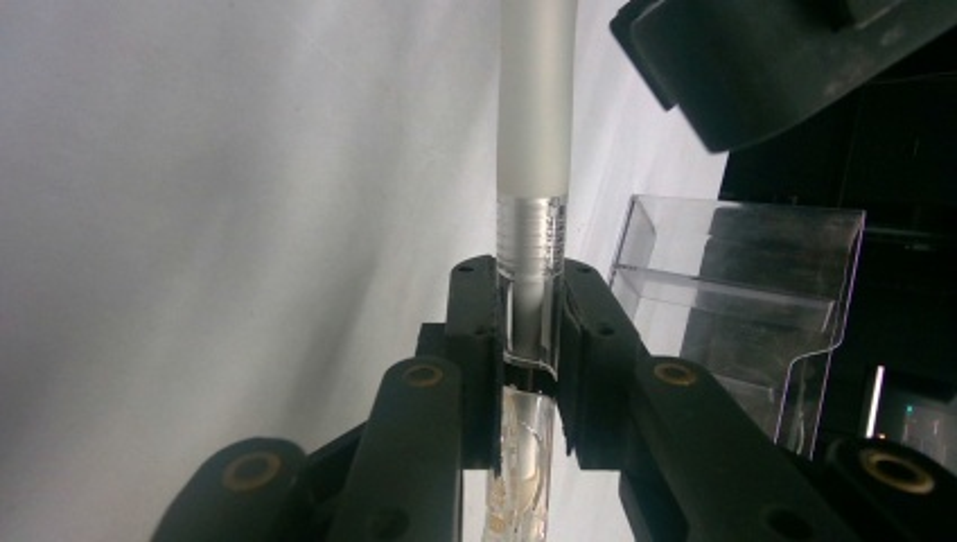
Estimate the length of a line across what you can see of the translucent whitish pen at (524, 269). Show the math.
Physical size ≈ 1.1 cm
Endpoints: (499, 269), (560, 271)
Size in the image = √((560 - 499)² + (271 - 269)²) = 61 px
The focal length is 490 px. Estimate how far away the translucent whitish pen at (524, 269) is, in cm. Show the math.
Distance = focal length × physical size / size in the image = 490 × 1.1 / 61 = 8.8 cm
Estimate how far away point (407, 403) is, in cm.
6.4
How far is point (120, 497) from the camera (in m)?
0.082
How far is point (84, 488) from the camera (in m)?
0.078
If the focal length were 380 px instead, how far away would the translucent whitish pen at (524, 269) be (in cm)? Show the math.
Distance = focal length × physical size / size in the image = 380 × 1.1 / 61 = 6.9 cm
